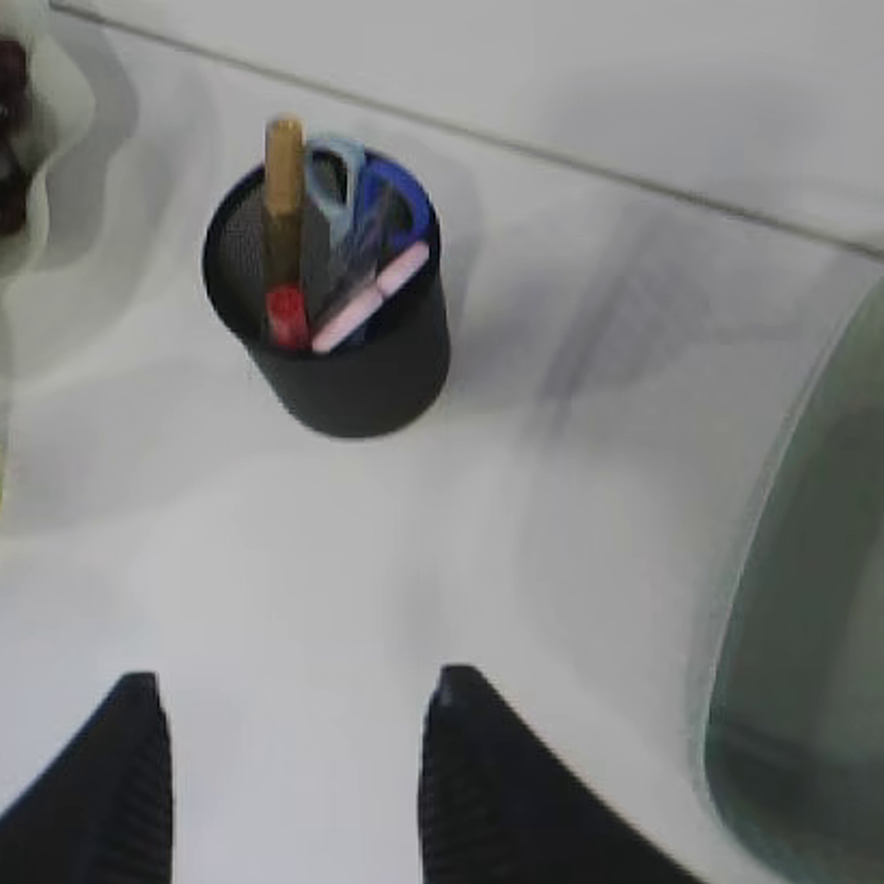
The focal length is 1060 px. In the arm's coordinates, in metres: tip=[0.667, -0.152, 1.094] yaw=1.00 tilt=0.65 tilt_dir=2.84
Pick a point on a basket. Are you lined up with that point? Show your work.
Basket: pixel (811, 650)
Going straight down, the gripper lands at: (426, 687)
Error right in the image ≈ 0.139 m
Error up in the image ≈ 0.013 m
Image right, in the arm's axes = (cos(yaw), sin(yaw)) = (cos(1.00), sin(1.00)) = (0.540, 0.841)
Image up, in the arm's axes = (-sin(yaw), cos(yaw)) = (-0.841, 0.540)
Move = error right · image right + error up · image up = 0.139 · (0.540, 0.841) + 0.013 · (-0.841, 0.540) = (0.064, 0.124) m
Goal = tip + move = (0.667, -0.152) + (0.064, 0.124) = (0.731, -0.028) m
Distance to move = √(0.064² + 0.124²) = 0.140 m
Lined up (within 0.02 m)? 0.140 ≥ 0.02, so no
